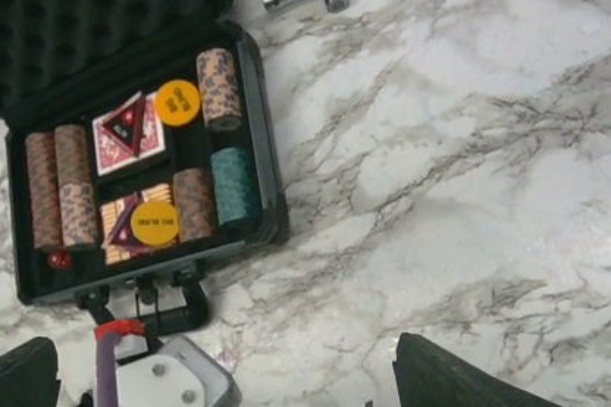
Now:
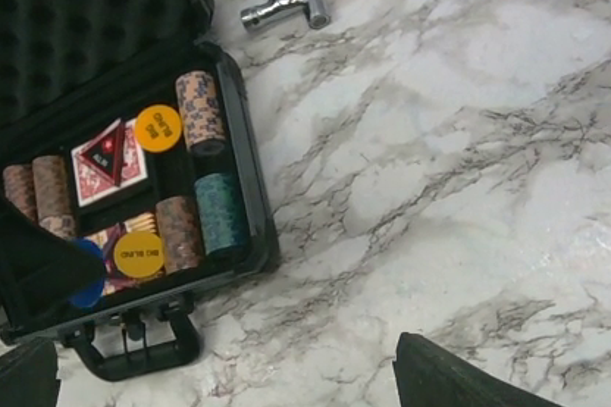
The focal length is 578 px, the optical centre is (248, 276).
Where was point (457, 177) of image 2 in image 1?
[461, 160]
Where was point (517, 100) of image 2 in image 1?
[523, 89]
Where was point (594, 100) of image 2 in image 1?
[595, 92]
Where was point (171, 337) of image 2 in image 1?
[182, 302]
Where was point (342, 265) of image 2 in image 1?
[348, 240]
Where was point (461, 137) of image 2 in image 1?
[468, 122]
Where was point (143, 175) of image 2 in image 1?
[161, 147]
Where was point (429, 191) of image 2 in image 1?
[434, 173]
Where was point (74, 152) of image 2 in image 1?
[95, 122]
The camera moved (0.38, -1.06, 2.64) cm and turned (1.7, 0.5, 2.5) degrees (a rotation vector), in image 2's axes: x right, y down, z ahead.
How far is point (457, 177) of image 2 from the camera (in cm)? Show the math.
Match in image 1: (461, 160)
Lens distortion: small
Corrected for the turn = (461, 160) rotated by (-1.7, -0.5, -2.5) degrees = (449, 169)
Parallax in x = 449 - 457 = -8 px, too small to triangulate
Estimated depth: about 45.0 cm
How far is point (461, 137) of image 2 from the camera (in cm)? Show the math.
Match in image 1: (468, 122)
Lens distortion: small
Corrected for the turn = (468, 122) rotated by (-1.7, -0.5, -2.5) degrees = (454, 131)
Parallax in x = 454 - 461 = -7 px, too small to triangulate
Estimated depth: about 45.2 cm
